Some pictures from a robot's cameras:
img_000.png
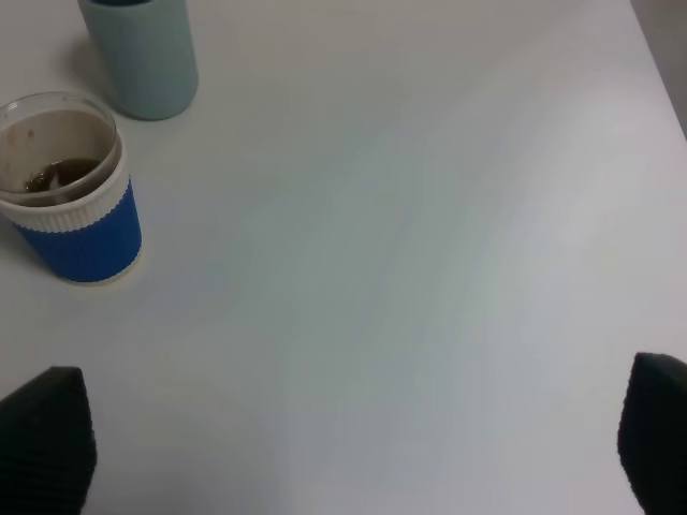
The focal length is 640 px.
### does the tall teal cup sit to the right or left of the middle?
Left.

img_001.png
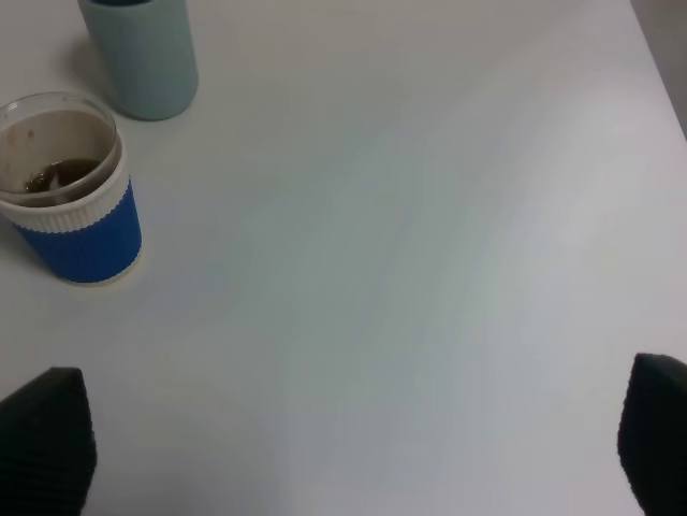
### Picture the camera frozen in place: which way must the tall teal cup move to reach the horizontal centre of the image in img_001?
Right.

